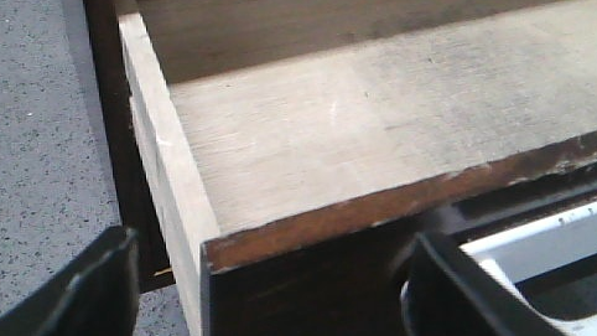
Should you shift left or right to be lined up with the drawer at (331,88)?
Right.
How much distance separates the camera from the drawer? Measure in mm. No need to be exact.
Approx. 297 mm.
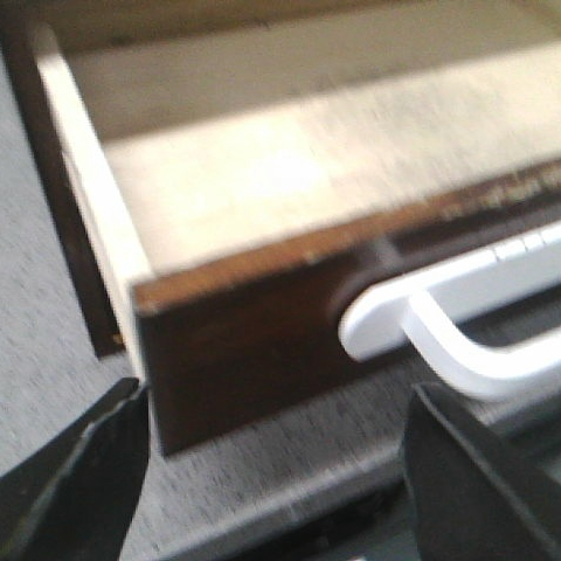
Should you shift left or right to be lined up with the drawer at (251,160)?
Left.
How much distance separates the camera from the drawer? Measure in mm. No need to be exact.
Approx. 273 mm.
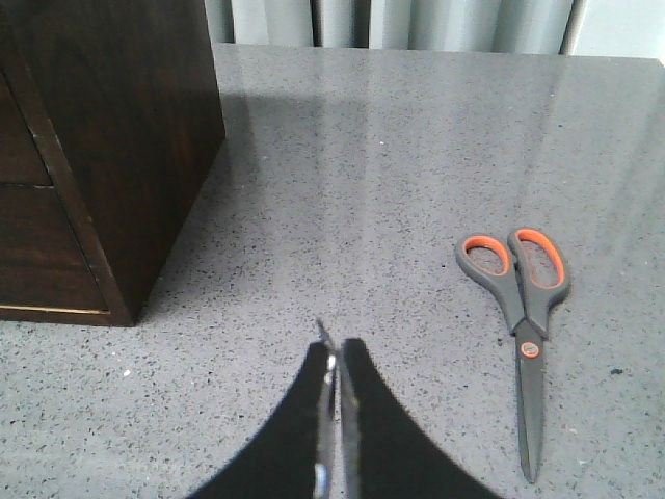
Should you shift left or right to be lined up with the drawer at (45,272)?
Left.
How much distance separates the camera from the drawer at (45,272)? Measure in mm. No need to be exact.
Approx. 308 mm.
